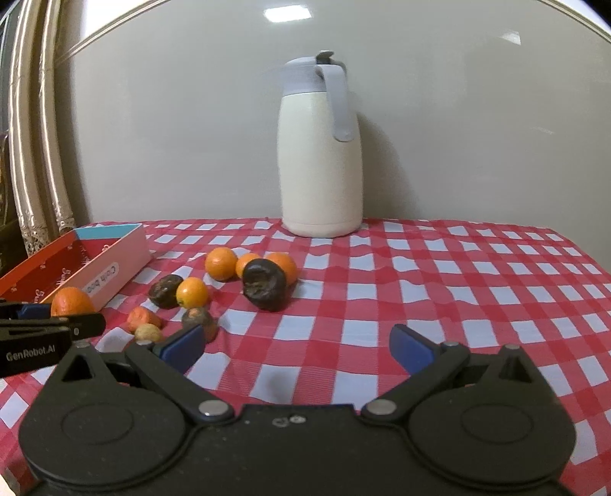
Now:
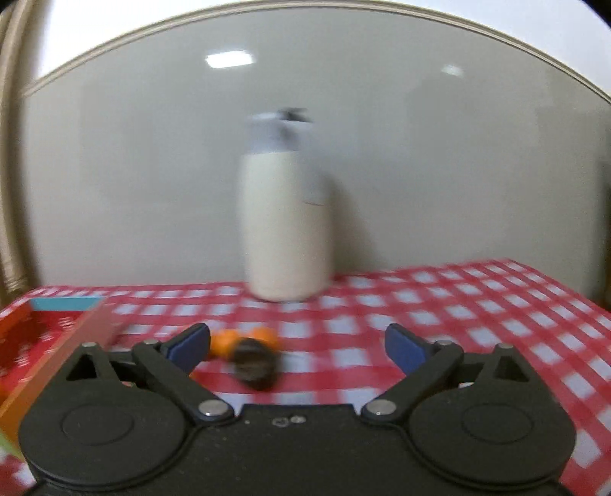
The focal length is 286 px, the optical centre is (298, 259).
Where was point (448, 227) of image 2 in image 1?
[489, 184]
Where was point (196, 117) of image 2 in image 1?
[238, 63]
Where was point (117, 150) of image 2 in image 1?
[162, 95]
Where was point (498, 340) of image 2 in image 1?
[520, 302]
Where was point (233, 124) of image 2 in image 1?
[275, 68]
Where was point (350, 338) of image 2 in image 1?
[371, 276]
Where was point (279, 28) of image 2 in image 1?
out of view
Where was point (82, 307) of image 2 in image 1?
[121, 235]
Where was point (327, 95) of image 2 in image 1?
[368, 43]
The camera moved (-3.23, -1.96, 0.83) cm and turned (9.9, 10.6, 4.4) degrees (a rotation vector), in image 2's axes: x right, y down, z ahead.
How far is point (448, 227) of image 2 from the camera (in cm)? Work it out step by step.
In image 1: (489, 184)
Lens distortion: too large to triangulate
Estimated depth ≈ 50.3 cm
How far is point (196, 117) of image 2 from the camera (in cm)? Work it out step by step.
In image 1: (238, 63)
Lens distortion: too large to triangulate
Estimated depth ≈ 44.8 cm
